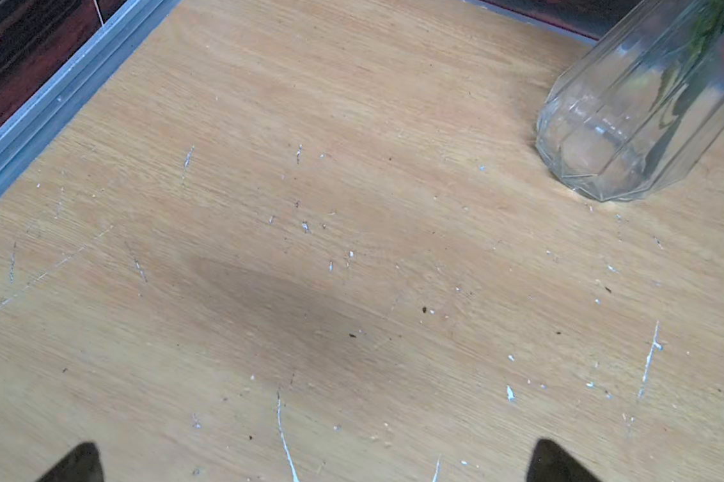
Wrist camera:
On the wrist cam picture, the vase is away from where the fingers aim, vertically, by 6.2 cm up.
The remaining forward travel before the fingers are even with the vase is 19.0 cm.
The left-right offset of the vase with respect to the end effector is 21.9 cm right.
